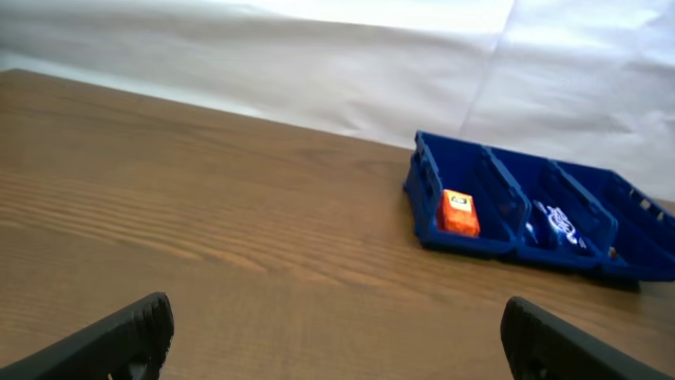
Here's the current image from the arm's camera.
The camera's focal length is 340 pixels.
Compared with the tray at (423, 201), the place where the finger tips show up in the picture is lower.
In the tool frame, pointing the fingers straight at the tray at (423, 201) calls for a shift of 9.0 cm right and 11.5 cm down.
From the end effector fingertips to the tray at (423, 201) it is 32.3 cm.
